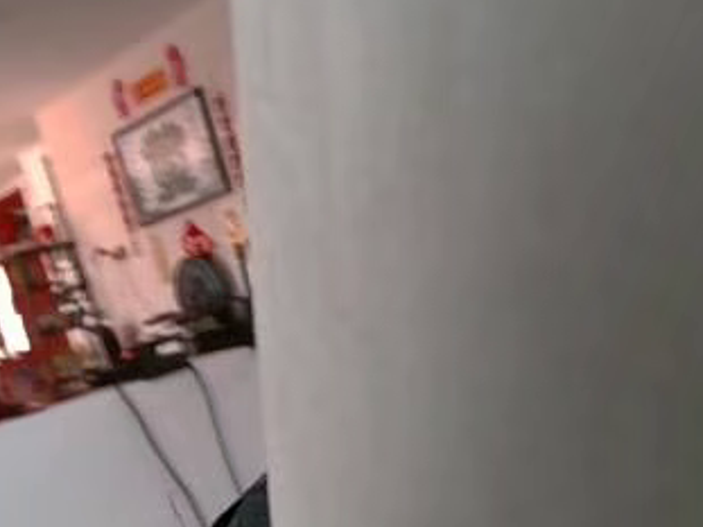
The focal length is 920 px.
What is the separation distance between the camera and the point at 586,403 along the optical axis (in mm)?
47

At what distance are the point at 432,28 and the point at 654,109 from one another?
11mm

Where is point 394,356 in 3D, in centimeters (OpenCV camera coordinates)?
(0.2, 0.5, 5.0)

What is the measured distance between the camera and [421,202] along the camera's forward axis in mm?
47

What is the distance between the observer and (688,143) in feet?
0.146

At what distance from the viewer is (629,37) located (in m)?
0.044

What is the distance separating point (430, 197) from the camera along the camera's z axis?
0.047 meters

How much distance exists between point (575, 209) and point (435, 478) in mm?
17

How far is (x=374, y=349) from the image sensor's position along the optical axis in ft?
0.166

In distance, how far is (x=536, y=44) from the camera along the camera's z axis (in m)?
0.044

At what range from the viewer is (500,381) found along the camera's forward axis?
0.048 metres

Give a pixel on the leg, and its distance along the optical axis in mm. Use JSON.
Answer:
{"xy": [588, 277], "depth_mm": 46}

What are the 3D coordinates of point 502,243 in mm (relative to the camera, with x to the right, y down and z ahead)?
(8, -1, 47)
